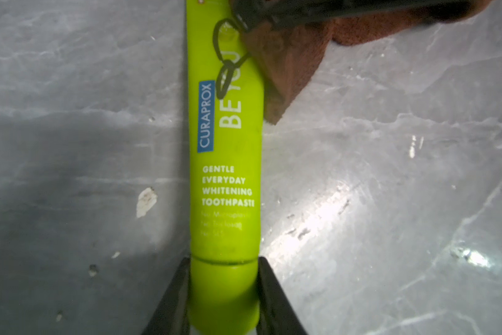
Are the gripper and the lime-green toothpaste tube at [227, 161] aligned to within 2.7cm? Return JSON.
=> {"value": false}
